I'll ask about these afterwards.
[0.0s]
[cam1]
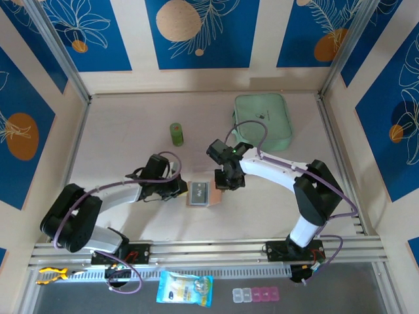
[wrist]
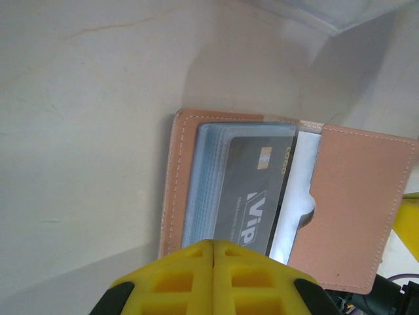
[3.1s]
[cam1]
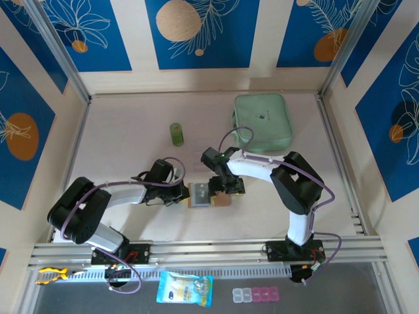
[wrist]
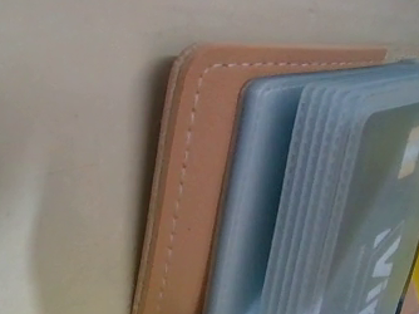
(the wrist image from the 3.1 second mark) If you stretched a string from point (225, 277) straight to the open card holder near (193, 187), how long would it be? 1.8 centimeters.
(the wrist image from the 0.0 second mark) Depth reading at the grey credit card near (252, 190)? 12.3 centimeters.
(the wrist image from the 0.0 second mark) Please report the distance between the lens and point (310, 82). 16.3 centimeters.
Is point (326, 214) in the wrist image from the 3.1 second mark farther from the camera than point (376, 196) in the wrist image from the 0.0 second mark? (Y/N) N.
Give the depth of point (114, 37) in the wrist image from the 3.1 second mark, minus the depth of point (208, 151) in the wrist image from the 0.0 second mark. -3.6 centimeters.
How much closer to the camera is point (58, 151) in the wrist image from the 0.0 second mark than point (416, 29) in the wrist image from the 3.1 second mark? 5.3 centimeters.
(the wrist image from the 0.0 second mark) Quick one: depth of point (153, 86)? 9.0 centimeters.
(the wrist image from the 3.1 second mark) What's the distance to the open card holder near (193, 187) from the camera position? 7.7 centimeters.
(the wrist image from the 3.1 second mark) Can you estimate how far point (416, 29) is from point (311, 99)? 6.5 centimeters.
